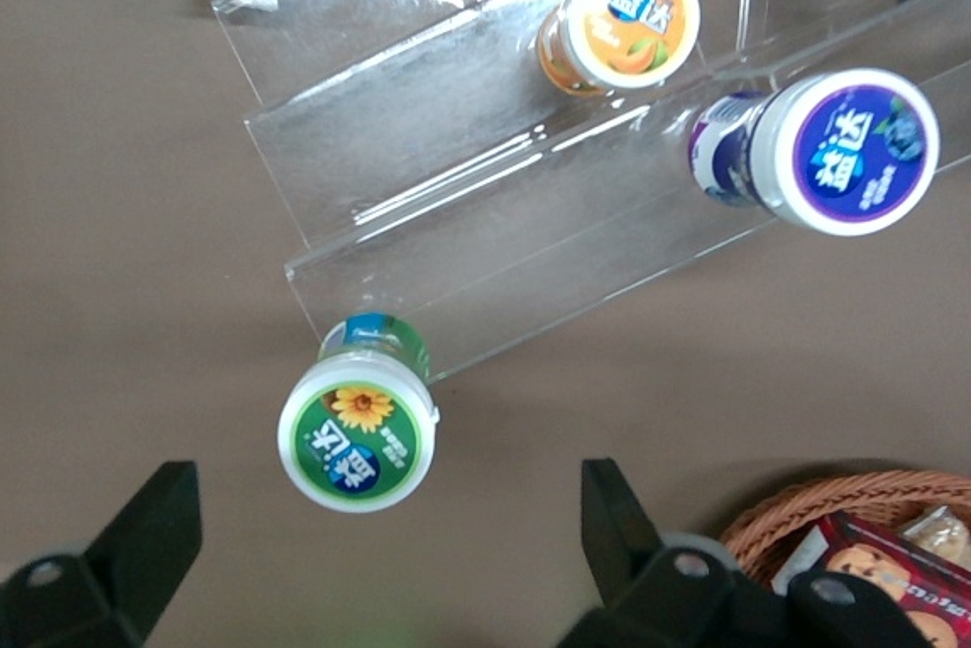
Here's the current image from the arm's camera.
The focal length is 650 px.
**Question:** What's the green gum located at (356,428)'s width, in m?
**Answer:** 0.053 m.

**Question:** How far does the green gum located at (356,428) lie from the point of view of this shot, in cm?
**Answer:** 22.3 cm.

